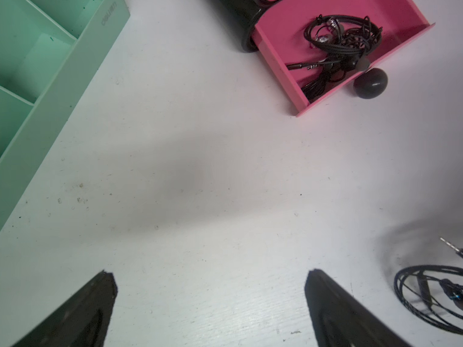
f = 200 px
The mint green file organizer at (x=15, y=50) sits 30 cm from the gripper's fingertips.
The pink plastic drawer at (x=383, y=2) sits 35 cm from the gripper's fingertips.
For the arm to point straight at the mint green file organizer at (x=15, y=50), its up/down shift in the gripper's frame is 9 cm up.
